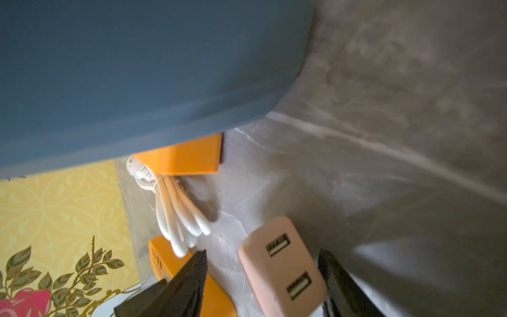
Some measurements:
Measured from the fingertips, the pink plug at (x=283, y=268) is 0.02 metres away.
